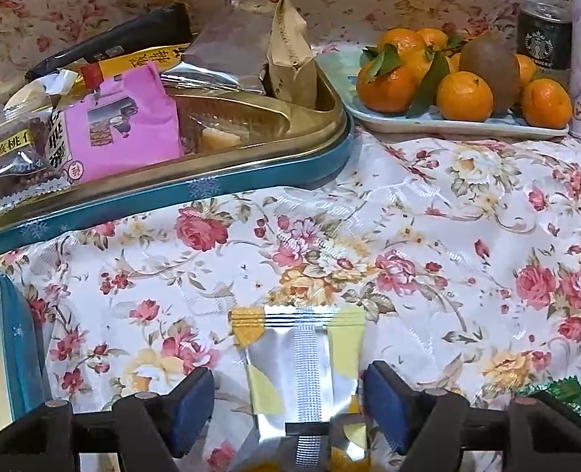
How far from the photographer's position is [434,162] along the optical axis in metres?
0.242

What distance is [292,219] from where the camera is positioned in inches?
8.16

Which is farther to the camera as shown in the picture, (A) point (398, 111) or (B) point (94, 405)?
(A) point (398, 111)

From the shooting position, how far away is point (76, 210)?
7.83 inches

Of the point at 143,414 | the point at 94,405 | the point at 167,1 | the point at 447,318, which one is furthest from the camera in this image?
the point at 167,1

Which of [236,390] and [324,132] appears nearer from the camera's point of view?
[236,390]

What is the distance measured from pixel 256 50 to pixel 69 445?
26.5cm

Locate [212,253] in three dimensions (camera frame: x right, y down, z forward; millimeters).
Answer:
(-39, 8, 205)

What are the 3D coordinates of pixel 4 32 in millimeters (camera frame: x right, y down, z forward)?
(-258, -195, 276)

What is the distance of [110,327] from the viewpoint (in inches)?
7.02

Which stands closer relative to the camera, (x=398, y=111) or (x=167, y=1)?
(x=398, y=111)

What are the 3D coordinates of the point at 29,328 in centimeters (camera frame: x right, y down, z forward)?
(-12.1, 3.9, 16.0)

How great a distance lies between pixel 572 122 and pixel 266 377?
1.018 ft

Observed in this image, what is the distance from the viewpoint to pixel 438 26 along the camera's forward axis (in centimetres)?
33.5

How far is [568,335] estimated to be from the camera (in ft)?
0.528

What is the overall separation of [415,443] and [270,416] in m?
0.072

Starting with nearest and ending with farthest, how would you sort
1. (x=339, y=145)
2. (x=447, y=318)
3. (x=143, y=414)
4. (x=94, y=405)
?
(x=143, y=414) → (x=94, y=405) → (x=447, y=318) → (x=339, y=145)

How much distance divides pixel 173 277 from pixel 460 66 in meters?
0.248

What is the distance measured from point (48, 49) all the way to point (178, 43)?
0.449ft

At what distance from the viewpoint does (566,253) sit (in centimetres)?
19.5

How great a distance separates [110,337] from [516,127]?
28.1 cm

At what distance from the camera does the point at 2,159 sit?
184mm

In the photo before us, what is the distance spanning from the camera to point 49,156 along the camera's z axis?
0.206 metres
